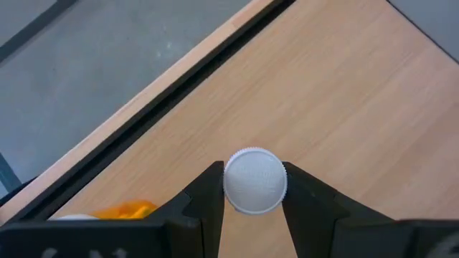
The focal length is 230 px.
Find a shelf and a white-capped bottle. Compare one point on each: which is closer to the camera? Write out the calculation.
Shelf: pixel (344, 107), depth ≈ 16.2 cm
White-capped bottle: pixel (255, 181), depth ≈ 9.2 cm
Compare the depths: 9.2 < 16.2
Closer: white-capped bottle
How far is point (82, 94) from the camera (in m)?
1.137
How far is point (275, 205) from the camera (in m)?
0.092
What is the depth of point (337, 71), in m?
0.165
